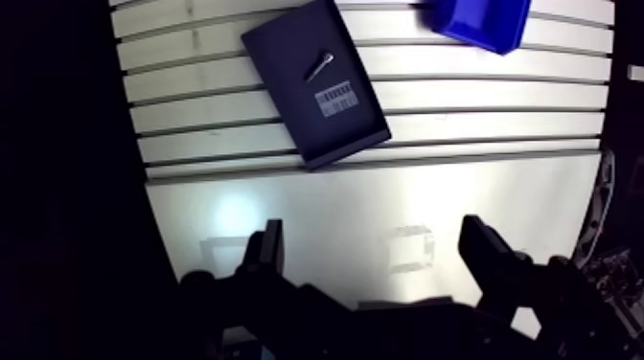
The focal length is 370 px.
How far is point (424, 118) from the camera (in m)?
0.507
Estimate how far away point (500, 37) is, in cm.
41.8
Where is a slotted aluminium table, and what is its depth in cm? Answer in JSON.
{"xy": [316, 215], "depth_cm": 56.7}
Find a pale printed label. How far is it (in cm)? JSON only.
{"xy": [332, 99], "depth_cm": 49.0}
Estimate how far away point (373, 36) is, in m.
0.455
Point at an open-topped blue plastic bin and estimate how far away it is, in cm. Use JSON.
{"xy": [483, 34], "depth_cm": 43.7}
